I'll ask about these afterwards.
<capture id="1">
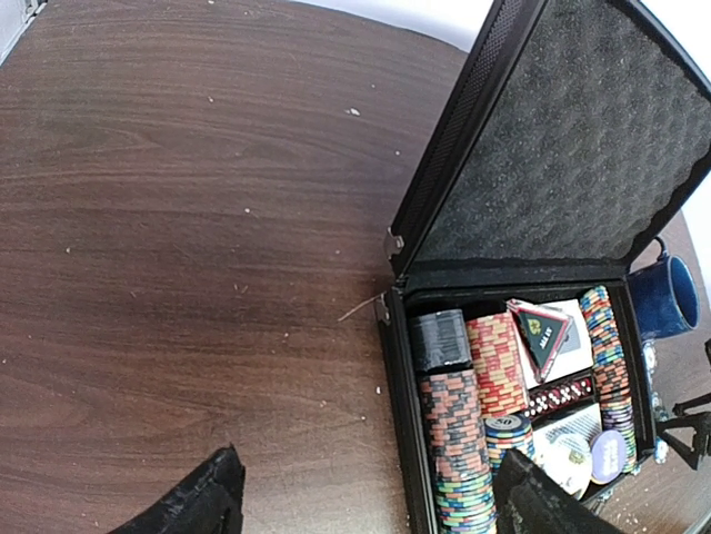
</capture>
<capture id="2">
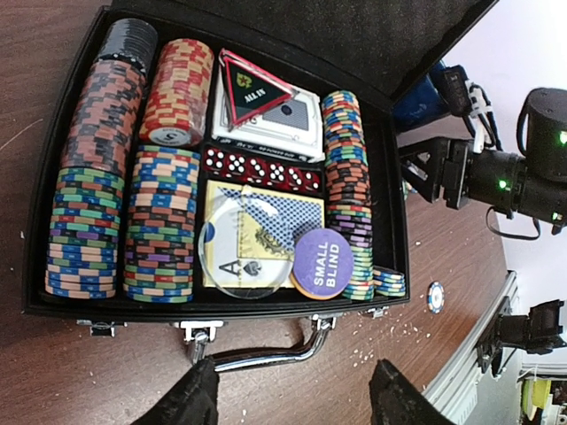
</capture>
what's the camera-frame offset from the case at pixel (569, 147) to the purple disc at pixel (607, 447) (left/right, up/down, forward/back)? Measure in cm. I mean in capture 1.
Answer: Right 8.5 centimeters, down 22.7 centimeters and forward 5.7 centimeters.
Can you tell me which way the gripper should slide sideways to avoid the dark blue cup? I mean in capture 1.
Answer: Left.
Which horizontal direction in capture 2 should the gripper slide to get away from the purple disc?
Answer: Left.
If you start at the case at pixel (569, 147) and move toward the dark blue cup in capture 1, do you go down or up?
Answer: Down.
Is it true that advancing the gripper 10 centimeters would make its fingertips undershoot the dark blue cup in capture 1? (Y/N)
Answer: Y.
